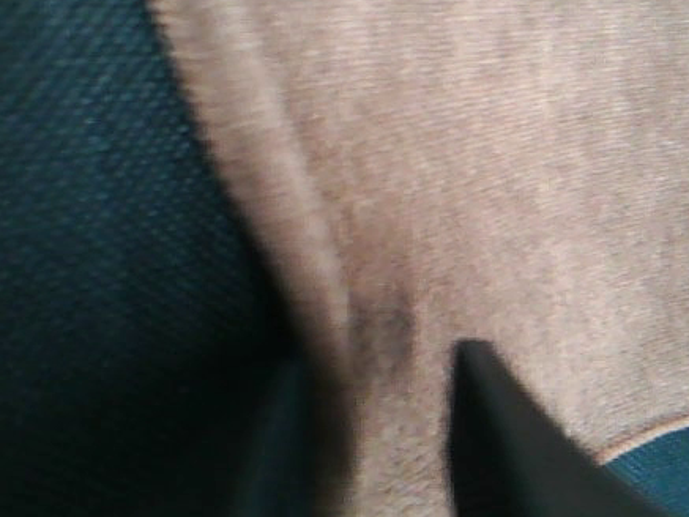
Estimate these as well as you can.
Q: From this vantage point, how far off is the surface at (85,508)? A rough figure will do. Reply in plain English.
A: 10 centimeters or so.
Q: Which one is closer to the lens, the surface at (161,104) or the surface at (423,71), in this image? Reply in plain English.
A: the surface at (161,104)
Q: Compute the depth of the surface at (40,200) in camera coordinates. A rough figure will do. Reply in plain English.
A: Close to 9 centimeters.
Q: Find the depth of the surface at (227,101). A rough figure will do. Reply in plain English.
A: That's 11 centimeters.
